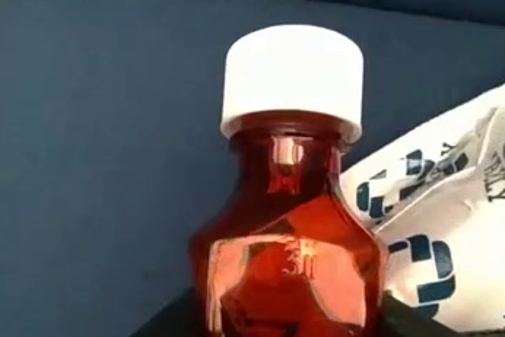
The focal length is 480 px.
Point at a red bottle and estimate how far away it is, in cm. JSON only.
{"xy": [286, 257], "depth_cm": 7.8}
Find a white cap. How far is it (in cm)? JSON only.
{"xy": [294, 70], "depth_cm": 8.2}
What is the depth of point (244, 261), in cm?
8.0
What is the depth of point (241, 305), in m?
0.079
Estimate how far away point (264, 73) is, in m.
0.084
